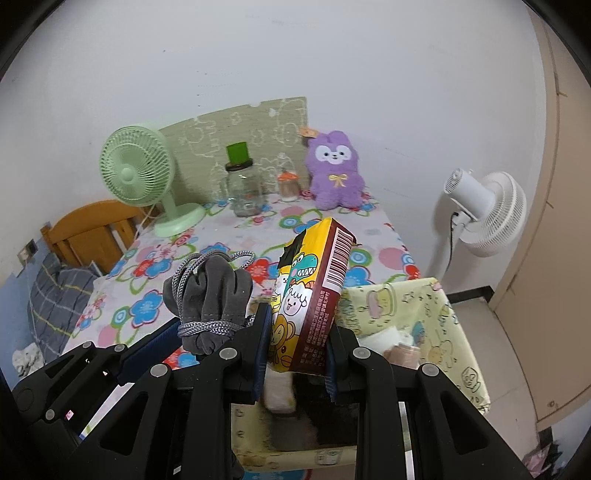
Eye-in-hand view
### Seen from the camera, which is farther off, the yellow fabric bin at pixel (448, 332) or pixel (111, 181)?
The farther one is pixel (111, 181).

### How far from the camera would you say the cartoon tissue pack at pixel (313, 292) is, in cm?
Estimated at 9.3 centimetres.

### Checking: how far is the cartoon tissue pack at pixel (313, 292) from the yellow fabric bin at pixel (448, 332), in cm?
That's roughly 16.6 centimetres.

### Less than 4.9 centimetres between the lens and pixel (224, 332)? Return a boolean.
false

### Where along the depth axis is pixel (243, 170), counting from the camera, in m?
0.510 metres or so.

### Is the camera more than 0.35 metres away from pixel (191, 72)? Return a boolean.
true

